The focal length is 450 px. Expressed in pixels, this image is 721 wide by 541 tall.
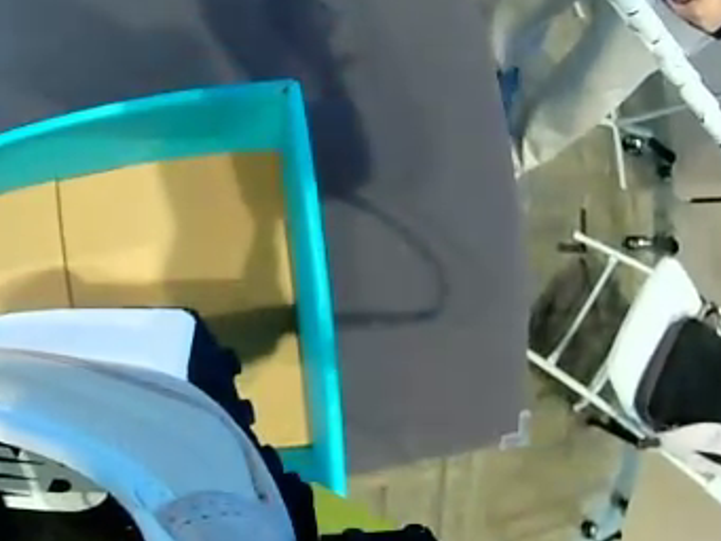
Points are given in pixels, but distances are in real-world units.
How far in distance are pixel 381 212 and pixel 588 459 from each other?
1.583 metres

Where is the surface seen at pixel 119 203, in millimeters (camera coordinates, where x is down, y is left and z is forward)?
(-65, 214, 360)

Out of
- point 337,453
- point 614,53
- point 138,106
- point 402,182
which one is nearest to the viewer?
point 138,106

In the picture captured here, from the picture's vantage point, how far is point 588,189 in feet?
4.616

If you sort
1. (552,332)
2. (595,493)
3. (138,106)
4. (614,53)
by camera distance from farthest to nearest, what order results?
(595,493)
(552,332)
(614,53)
(138,106)

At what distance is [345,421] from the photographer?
41.8cm

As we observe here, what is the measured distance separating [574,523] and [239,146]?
6.156ft

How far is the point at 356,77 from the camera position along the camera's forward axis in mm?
408

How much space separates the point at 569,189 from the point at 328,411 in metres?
1.382

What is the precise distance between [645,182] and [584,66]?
93.0cm

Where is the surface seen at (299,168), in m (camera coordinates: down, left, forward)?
(-0.062, 0.036, 0.264)

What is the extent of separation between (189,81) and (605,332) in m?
1.531

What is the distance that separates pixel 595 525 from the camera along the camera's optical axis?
1454 millimetres

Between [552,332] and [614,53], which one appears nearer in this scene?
[614,53]

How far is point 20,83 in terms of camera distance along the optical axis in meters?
0.330

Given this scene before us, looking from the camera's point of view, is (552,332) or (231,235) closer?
(231,235)

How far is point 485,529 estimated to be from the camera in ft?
4.528

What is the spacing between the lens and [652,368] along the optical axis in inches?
36.93

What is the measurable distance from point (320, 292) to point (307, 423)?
0.192 meters

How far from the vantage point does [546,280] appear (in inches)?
53.92

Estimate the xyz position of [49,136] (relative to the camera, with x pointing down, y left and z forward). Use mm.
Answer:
(-95, 198, 233)

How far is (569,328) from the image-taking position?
4.580 ft
